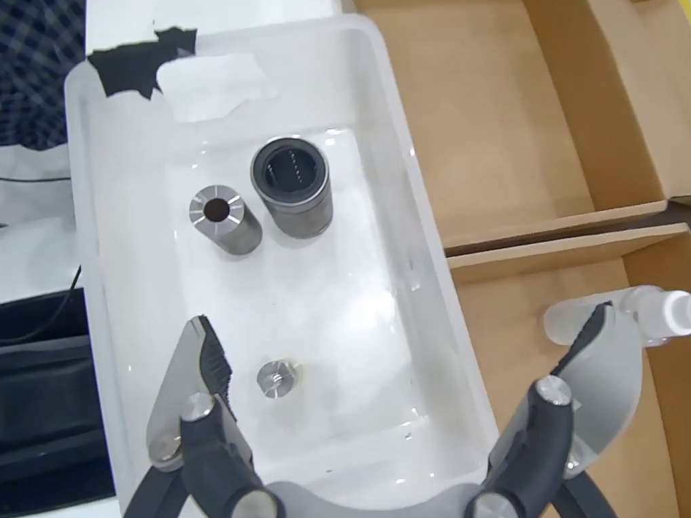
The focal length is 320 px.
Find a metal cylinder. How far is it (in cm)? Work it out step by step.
Pixel: (288, 173)
Edges: (266, 205), (328, 168)
Size in pixels = sqrt((328 - 266)**2 + (205 - 168)**2) = 72 px
Actual size ~ 4.8 cm
Distance from the camera = focal length * actual size / size in pixels = 320 * 4.8 / 72 = 21.3 cm
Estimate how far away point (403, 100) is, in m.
0.303
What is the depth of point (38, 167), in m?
0.497
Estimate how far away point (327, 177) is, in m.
0.214
